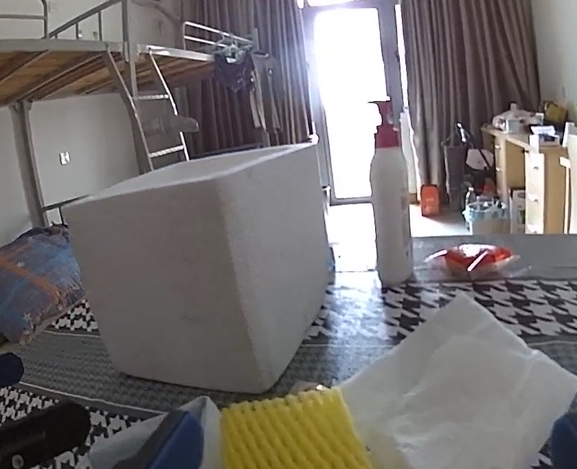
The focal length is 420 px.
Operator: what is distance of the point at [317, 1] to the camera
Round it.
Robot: 147 inches
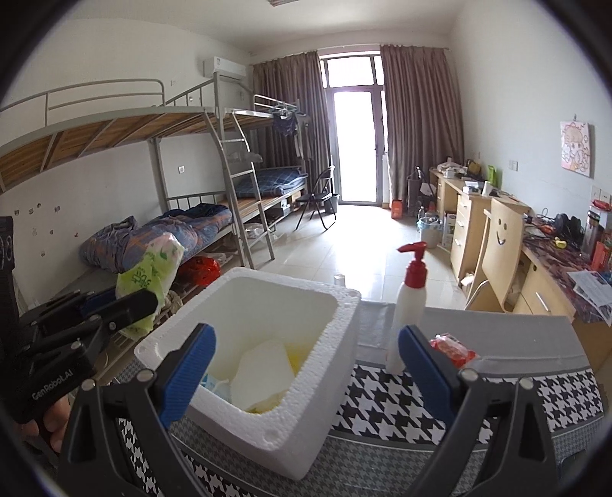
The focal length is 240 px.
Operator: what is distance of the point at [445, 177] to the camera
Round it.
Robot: 83 inches
